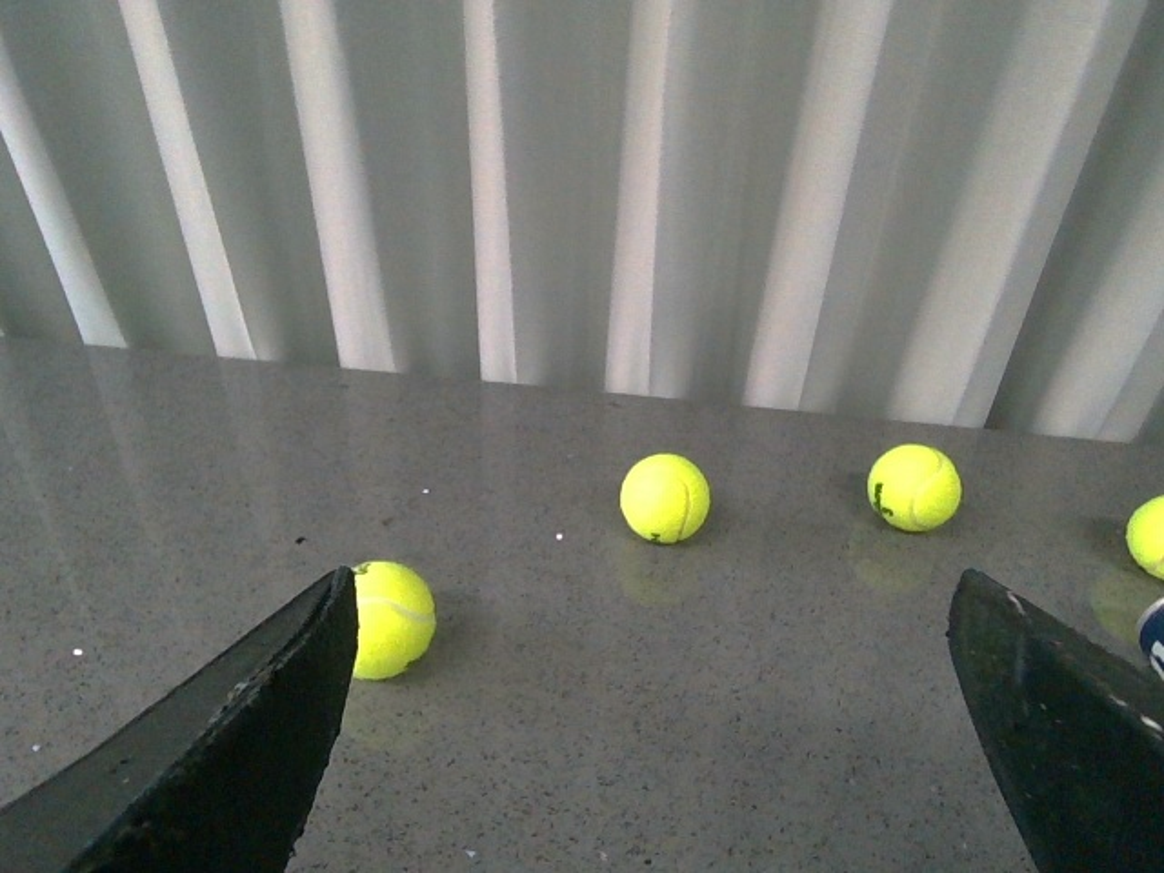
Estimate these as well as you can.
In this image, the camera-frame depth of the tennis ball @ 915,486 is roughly 55 centimeters.
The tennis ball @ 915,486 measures 7 centimeters across.
